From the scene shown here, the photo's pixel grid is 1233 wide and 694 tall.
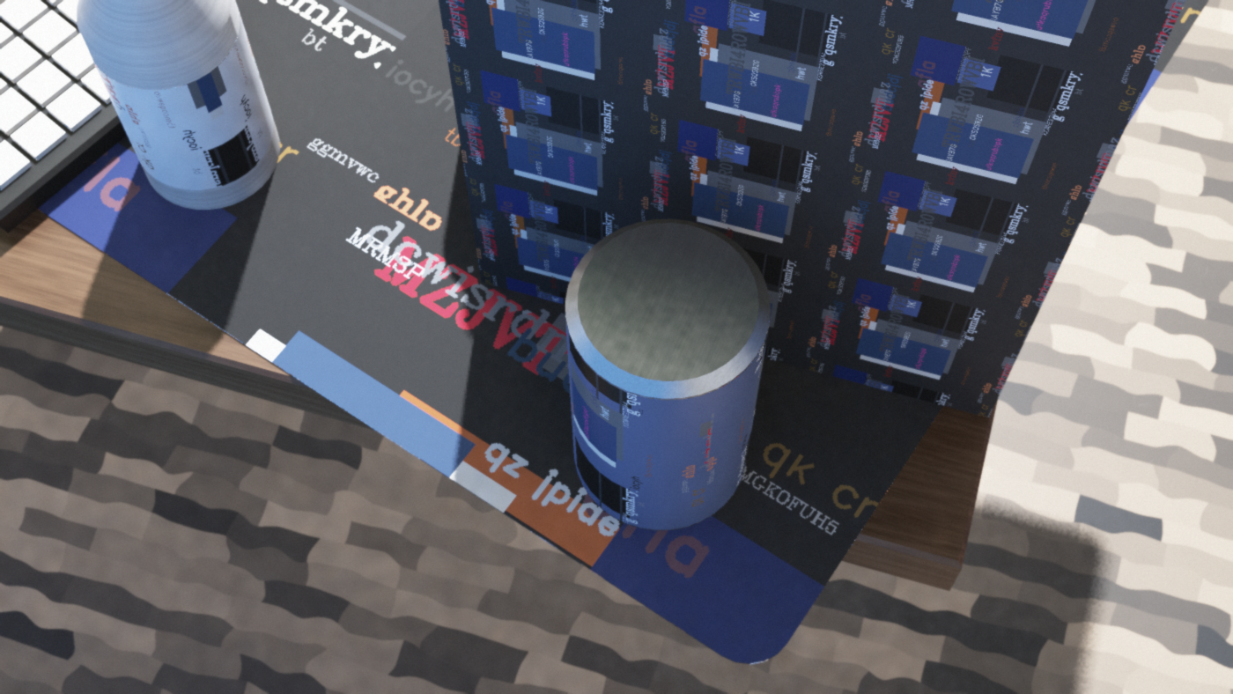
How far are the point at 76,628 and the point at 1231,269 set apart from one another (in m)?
1.049

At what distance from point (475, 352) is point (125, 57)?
0.172 metres

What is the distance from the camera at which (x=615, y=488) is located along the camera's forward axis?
1.928ft

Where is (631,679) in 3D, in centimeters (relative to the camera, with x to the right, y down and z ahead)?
(1.2, 26.5, 130.6)

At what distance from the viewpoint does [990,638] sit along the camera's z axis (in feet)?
4.333

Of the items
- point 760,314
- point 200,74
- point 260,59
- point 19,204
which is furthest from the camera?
point 260,59

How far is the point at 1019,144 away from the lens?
0.485m

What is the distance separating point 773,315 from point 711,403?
0.105 meters

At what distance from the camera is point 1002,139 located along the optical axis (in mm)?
485

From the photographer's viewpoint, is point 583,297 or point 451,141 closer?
point 583,297

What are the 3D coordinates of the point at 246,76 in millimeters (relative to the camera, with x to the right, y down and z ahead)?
(-144, -105, 637)

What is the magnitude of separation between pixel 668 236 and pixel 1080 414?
964mm

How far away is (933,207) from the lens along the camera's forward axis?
52.6cm

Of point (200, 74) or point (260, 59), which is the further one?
point (260, 59)

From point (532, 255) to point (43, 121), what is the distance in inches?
8.68

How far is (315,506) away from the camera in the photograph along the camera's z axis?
1.375m

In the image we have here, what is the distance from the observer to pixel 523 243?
62.7 cm

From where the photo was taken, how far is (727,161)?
53.8 cm

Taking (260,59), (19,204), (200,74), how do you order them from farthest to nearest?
(260,59)
(19,204)
(200,74)

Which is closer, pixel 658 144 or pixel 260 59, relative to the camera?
pixel 658 144

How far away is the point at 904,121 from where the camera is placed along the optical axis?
49.2 centimetres

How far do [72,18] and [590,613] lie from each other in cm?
75.1

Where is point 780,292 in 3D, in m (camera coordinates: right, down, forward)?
(0.060, -0.020, 0.601)
